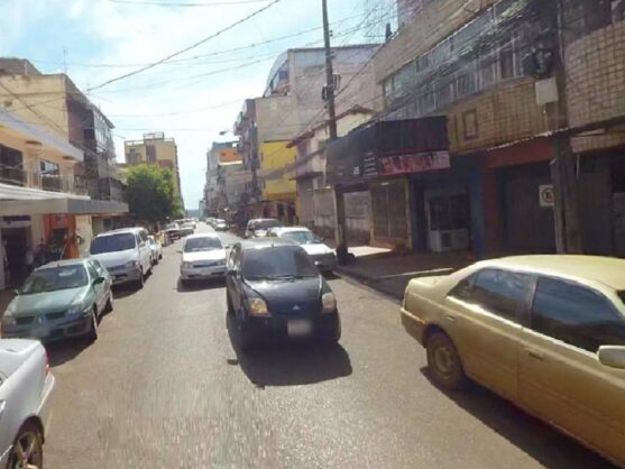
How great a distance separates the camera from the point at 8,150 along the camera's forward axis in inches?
820

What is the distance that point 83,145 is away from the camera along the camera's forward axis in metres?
36.0

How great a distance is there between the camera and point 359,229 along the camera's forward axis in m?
27.8

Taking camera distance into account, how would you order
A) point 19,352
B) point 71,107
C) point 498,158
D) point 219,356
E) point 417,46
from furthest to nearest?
point 71,107 → point 417,46 → point 498,158 → point 219,356 → point 19,352

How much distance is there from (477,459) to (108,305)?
9599 mm

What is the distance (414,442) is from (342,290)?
8703 mm

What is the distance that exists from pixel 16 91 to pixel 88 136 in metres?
6.74

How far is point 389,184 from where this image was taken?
21583mm

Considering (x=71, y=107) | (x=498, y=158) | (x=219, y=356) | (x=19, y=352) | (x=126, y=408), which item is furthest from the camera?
(x=71, y=107)

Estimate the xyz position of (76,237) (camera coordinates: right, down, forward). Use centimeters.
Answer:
(-1261, 15, 2817)

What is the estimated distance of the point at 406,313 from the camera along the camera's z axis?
6.40 m

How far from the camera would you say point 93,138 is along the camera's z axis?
37488 mm

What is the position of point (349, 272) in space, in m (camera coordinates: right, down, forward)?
(1.12, 1.14, 15.88)

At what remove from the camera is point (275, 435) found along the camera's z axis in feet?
14.9

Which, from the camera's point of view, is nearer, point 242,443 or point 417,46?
point 242,443

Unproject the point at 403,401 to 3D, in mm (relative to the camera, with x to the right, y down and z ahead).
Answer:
(905, 1656, 5218)

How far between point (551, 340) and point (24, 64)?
3923 cm

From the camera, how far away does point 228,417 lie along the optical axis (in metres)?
5.03

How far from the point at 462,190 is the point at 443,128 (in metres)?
3.88

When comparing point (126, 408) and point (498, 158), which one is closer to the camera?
point (126, 408)

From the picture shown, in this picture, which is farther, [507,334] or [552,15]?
[552,15]

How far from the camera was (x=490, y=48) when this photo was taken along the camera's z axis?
12.9 metres

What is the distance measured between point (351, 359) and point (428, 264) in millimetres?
9320
